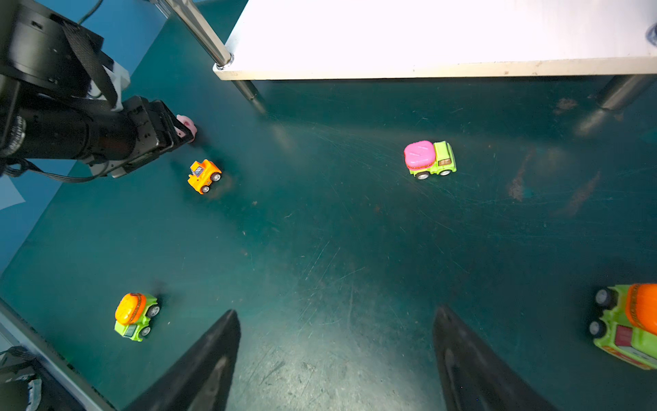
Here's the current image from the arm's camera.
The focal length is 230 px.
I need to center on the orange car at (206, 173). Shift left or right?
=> left
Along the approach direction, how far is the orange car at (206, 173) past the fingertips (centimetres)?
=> 24.9
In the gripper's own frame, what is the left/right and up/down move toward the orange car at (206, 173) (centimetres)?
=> left by 17.7, down by 4.6
